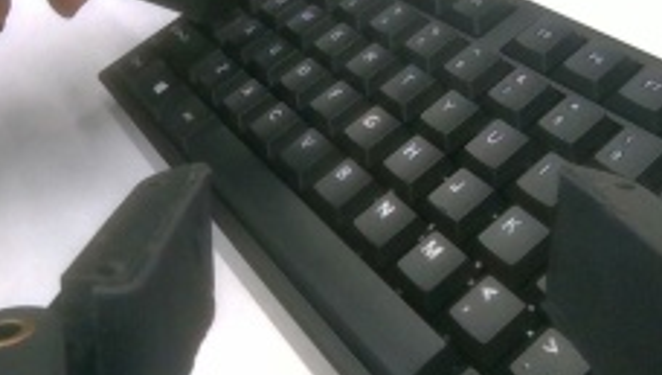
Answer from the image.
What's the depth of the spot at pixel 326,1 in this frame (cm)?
That's 24.0 centimeters.

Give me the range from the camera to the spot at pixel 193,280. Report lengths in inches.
Looks like 3.4 inches.

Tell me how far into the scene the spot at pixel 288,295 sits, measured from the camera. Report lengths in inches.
About 6.9 inches from the camera.

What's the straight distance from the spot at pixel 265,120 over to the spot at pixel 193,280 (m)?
I get 0.129 meters.

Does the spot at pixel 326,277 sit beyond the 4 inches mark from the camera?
yes

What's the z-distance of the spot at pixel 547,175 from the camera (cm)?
It's about 16.6 centimeters away.

